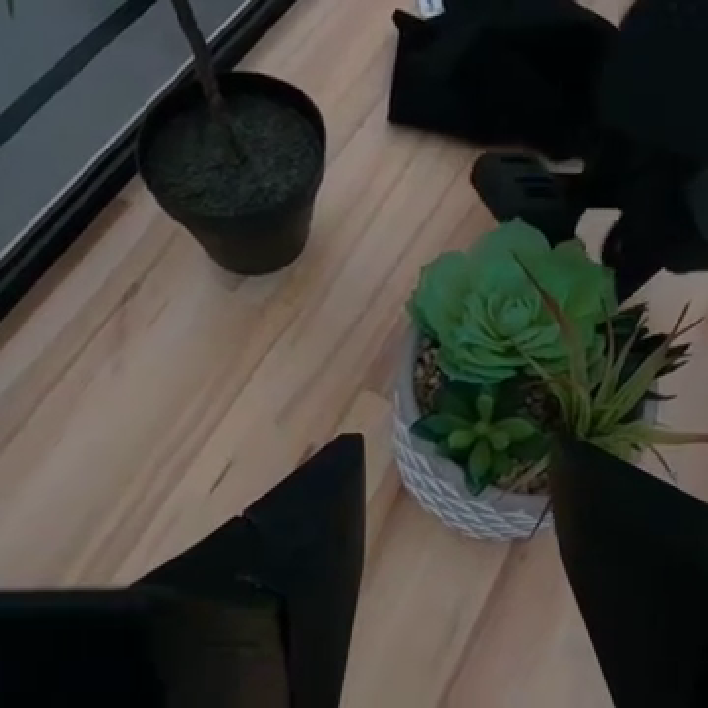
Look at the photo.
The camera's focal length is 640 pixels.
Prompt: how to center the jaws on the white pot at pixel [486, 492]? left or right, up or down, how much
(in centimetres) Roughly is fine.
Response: 3 centimeters to the right / 10 centimeters down

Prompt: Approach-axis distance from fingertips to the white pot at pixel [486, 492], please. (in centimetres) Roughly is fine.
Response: about 16 centimeters

